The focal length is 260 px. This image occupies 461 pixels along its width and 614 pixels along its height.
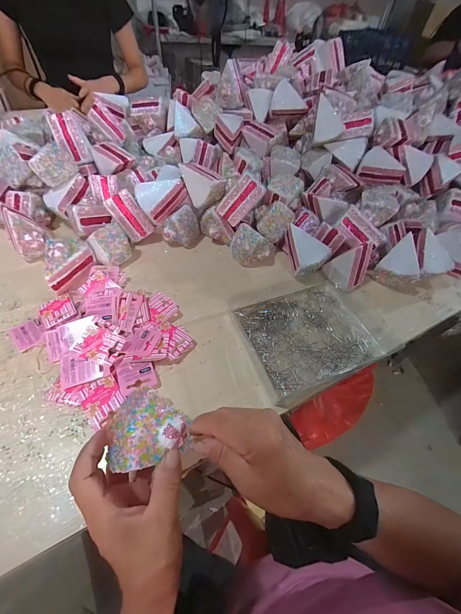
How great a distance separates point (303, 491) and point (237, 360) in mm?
205

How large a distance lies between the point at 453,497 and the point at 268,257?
174.1cm

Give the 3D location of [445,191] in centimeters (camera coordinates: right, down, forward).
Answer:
(49.6, -26.6, 59.7)

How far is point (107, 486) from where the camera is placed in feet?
0.729

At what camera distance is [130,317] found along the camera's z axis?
39.9cm

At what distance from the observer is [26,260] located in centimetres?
47.3

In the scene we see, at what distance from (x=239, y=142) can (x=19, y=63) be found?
3.515 feet

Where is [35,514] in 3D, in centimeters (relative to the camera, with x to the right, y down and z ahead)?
(-20.6, 21.9, 27.4)

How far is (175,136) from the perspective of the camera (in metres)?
0.695

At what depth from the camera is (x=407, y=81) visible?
702 millimetres

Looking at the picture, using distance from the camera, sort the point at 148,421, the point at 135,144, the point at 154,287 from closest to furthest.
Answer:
the point at 148,421, the point at 154,287, the point at 135,144

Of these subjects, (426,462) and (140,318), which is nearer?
(140,318)

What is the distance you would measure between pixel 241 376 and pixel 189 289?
18.3 centimetres

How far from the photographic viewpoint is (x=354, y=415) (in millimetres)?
1178

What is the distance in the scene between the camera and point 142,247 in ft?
1.701

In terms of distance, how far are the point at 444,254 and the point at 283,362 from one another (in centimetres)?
45.8

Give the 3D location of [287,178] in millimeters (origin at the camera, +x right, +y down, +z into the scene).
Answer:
(113, -254, 512)

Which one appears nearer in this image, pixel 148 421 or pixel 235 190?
pixel 148 421

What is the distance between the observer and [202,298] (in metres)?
0.456

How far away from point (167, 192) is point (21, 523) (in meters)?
0.501

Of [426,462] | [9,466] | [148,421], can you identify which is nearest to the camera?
[148,421]

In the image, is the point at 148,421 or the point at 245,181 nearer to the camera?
the point at 148,421

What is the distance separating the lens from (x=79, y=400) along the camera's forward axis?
327mm
